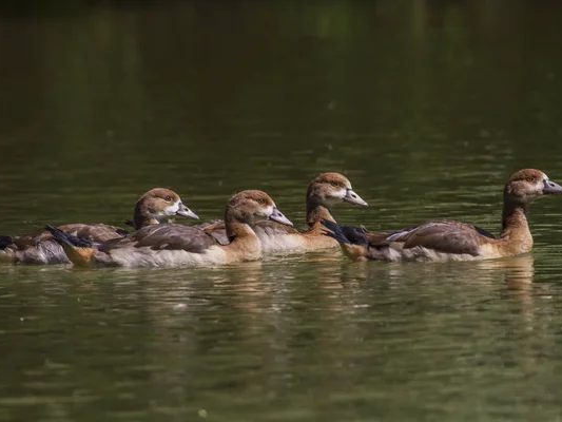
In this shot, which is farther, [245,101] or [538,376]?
[245,101]

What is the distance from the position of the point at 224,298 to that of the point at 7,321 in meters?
2.19

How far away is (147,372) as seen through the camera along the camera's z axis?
47.8 ft

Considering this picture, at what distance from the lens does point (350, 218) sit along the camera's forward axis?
23.9m

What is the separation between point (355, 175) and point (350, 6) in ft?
124

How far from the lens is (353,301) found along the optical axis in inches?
689

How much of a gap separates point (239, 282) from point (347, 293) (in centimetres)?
150

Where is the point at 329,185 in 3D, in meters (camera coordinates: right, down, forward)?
(0.59, -0.32, 22.75)

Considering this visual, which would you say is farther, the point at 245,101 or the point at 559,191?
the point at 245,101

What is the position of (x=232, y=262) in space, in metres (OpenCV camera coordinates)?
(-0.53, 0.56, 20.52)

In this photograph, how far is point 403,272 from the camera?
1923 cm

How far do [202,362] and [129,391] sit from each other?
1.05 metres

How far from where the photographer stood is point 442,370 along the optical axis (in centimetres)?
1439

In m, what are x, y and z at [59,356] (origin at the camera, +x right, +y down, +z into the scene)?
(-1.82, 1.19, 15.30)

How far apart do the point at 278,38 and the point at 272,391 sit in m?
41.4

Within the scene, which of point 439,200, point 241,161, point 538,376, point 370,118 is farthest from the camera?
point 370,118

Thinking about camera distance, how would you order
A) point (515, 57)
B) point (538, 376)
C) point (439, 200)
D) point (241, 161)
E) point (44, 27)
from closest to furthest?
point (538, 376), point (439, 200), point (241, 161), point (515, 57), point (44, 27)

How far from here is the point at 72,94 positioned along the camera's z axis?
42.0 metres

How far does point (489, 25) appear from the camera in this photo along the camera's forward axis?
56332mm

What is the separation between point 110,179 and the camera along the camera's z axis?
2760 centimetres

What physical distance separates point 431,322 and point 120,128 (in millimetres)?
19655

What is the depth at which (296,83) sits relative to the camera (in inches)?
1717

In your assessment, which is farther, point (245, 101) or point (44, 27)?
point (44, 27)
